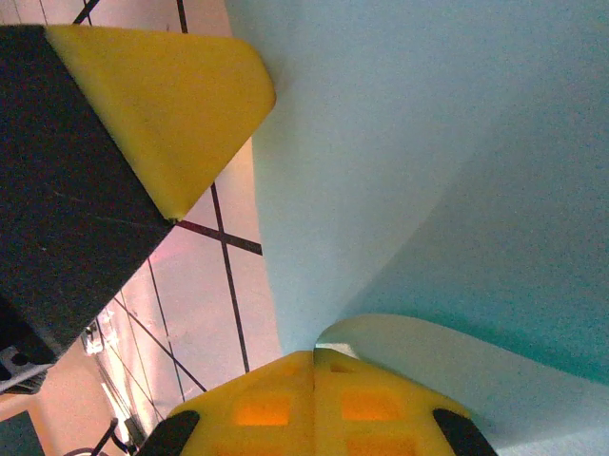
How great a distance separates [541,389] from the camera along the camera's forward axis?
62 millimetres

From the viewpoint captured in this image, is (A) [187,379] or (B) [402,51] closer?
(B) [402,51]

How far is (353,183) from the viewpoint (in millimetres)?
82

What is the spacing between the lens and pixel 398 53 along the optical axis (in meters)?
0.065

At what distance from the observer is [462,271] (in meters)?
0.067

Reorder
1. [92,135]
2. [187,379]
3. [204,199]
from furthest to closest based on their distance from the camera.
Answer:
[187,379] > [204,199] > [92,135]

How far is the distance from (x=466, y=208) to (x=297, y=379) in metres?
0.045

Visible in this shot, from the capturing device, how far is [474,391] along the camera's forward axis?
0.071 meters

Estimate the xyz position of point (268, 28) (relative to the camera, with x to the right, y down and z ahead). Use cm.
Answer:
(-0.8, -4.8, 8.8)

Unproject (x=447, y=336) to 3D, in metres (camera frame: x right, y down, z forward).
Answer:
(0.028, 0.020, 0.072)

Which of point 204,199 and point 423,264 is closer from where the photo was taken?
point 423,264

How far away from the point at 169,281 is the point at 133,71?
157 mm

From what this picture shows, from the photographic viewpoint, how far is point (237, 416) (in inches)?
2.56

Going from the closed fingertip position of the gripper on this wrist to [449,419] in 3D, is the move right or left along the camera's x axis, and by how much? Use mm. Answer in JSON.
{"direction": "right", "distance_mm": 21}

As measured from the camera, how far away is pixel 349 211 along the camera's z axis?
85mm

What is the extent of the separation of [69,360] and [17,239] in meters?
0.703

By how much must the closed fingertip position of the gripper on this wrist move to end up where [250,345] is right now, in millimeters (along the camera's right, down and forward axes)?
(-23, 9, 52)

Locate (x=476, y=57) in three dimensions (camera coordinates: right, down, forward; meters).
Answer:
(0.026, -0.026, 0.056)

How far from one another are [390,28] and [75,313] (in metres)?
0.076

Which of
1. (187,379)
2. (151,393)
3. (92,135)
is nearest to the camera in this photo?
(92,135)

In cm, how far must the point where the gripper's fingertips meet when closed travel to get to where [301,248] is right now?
3.2

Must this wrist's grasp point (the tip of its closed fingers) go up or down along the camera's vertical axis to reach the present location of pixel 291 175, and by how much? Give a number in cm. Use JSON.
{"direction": "up", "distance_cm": 4.9}

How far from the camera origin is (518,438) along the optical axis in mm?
68

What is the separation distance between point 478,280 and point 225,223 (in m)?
0.090

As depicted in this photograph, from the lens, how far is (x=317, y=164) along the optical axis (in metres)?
0.088

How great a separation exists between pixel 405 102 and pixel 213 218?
0.091m
